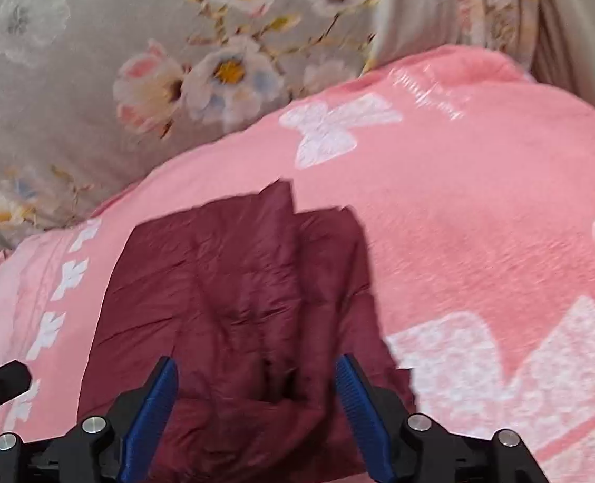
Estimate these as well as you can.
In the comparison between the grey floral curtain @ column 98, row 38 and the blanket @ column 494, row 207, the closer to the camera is the blanket.
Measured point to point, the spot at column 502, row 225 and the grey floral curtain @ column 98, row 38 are 28 inches apart.
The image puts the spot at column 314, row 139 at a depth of 22 inches.
